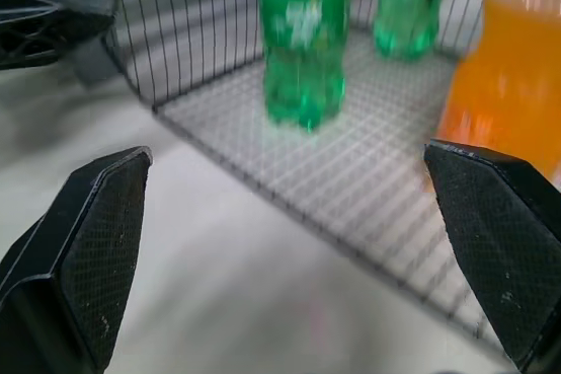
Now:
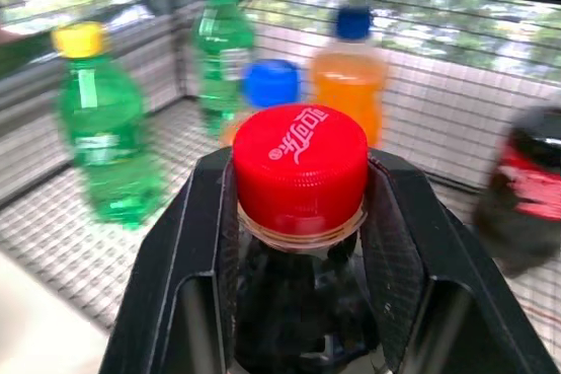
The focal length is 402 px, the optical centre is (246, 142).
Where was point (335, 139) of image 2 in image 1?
moved
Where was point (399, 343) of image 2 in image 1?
on the gripper
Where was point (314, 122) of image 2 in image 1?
moved
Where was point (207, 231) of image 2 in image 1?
on the gripper
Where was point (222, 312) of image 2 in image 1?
on the gripper
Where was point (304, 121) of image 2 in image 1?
moved
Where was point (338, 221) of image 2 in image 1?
on the gripper
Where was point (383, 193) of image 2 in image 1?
on the gripper
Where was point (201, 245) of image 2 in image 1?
on the gripper
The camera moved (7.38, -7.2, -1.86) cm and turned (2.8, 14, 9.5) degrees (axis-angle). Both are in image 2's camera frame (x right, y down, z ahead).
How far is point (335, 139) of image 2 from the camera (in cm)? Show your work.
In image 1: it moved, so can't triangulate
Estimated depth ≈ 8.4 cm
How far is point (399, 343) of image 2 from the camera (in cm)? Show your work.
In image 1: it moves with the camera, so can't triangulate
Estimated depth ≈ 6.7 cm
